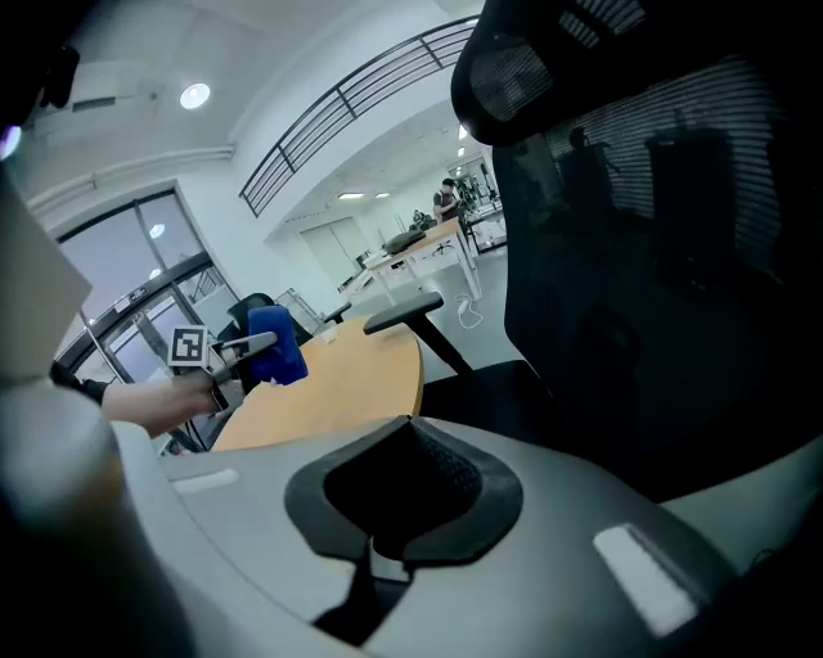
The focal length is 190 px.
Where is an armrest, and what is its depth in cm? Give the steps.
Pixel: (413, 309)
Edges: (365, 330), (441, 297)
Size in pixels = sqrt((441 - 365)^2 + (330 - 297)^2) = 83 px
True size ≈ 23.8 cm
Distance = focal length * true size / size in pixels = 190 * 23.8 / 83 = 54.5 cm
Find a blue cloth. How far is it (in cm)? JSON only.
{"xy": [280, 361], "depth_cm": 31.5}
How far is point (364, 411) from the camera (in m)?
0.386
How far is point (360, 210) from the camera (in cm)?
703.6
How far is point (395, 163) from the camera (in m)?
4.023
